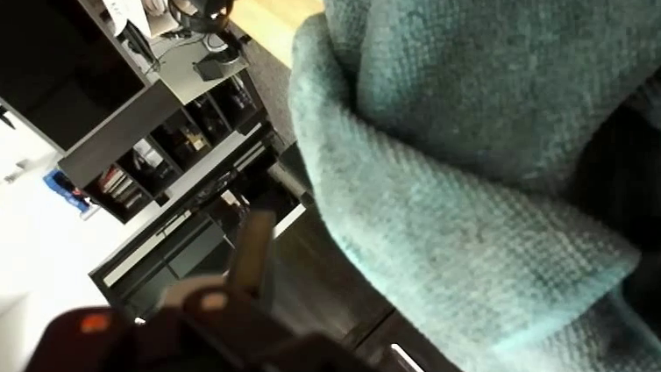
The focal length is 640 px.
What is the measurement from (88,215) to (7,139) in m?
1.26

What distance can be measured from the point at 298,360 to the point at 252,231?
0.06 m

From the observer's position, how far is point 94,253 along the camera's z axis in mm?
6005

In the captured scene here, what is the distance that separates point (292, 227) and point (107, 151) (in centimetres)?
302.5

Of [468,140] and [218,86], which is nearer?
[468,140]

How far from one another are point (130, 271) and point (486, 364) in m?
6.24

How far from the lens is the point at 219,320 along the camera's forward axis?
110 mm

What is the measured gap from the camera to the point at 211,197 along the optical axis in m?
6.41

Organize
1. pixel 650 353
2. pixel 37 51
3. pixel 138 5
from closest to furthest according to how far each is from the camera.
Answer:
1. pixel 650 353
2. pixel 138 5
3. pixel 37 51

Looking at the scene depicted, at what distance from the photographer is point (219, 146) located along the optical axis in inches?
239.64

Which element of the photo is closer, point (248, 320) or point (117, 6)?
point (248, 320)

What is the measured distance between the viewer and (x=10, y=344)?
5.51 metres

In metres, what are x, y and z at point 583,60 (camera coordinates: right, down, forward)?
(0.055, -0.027, 0.139)

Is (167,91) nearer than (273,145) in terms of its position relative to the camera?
Yes

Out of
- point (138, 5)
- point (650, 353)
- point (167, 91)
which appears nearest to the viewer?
point (650, 353)

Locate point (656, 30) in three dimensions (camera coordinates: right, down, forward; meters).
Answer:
(0.067, -0.032, 0.132)

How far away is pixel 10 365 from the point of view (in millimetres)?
5434

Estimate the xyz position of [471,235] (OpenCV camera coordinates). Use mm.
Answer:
(31, 11, 144)

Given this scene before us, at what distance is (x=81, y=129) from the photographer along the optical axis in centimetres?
479.4

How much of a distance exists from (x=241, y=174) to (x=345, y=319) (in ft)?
14.54

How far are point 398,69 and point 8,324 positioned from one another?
6.22 m

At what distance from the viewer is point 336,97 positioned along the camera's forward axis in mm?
171

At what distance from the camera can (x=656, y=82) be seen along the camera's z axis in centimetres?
14.1
